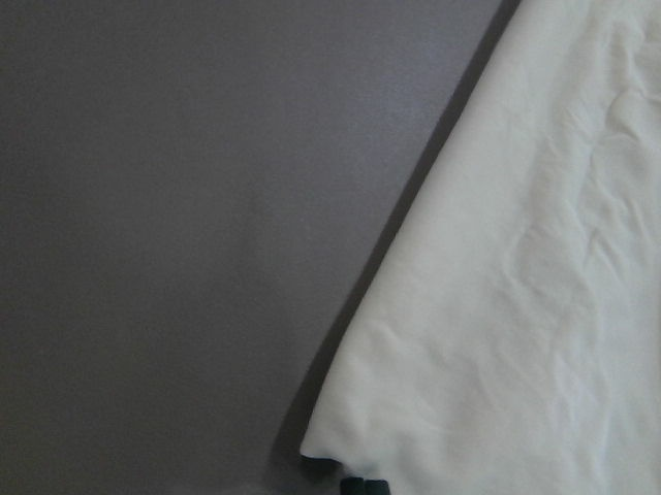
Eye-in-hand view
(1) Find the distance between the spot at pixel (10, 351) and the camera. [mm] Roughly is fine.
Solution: 123
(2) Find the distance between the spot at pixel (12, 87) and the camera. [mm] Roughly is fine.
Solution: 124
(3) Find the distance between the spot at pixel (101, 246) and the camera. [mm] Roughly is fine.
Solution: 134
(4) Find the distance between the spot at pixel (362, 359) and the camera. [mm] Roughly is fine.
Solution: 162
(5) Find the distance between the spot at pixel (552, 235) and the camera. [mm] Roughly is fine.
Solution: 204
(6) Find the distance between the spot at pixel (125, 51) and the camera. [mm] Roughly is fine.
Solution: 138
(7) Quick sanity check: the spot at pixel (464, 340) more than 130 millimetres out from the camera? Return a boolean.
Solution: true
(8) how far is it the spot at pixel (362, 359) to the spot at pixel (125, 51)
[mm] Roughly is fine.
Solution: 120
